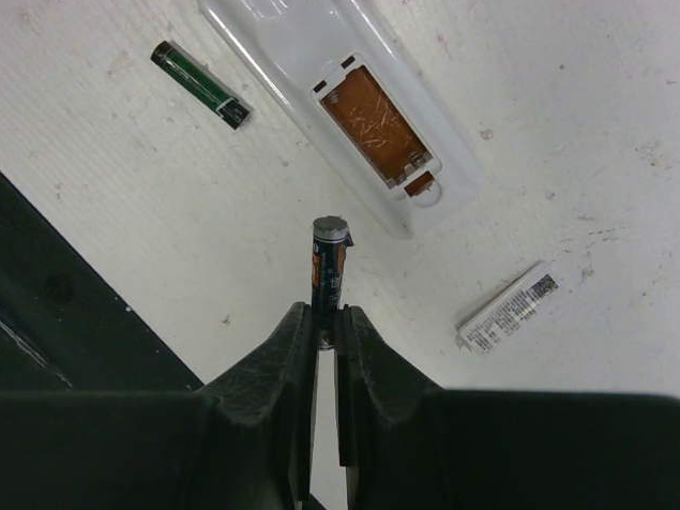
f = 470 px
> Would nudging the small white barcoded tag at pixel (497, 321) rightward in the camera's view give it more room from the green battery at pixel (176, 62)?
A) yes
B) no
A)
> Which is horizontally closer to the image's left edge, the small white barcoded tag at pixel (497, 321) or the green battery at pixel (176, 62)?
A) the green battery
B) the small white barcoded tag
A)
